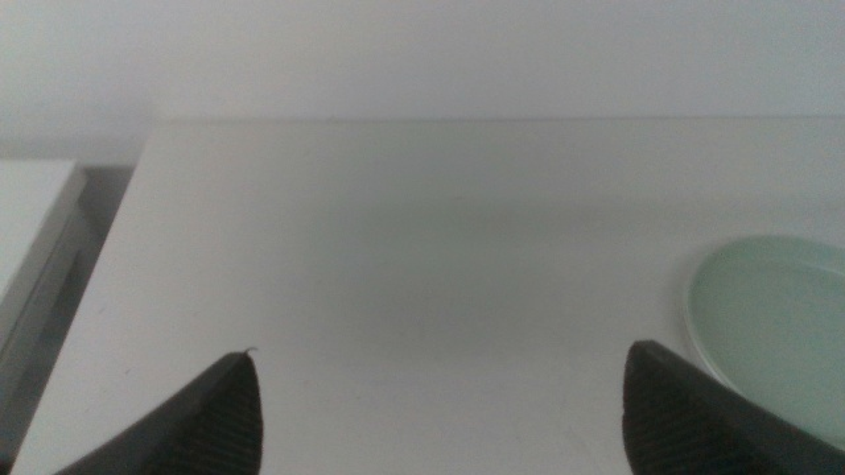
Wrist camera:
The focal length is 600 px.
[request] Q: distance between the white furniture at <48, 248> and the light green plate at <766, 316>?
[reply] Around 575 mm.
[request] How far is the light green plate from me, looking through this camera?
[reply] Maybe 453 mm.
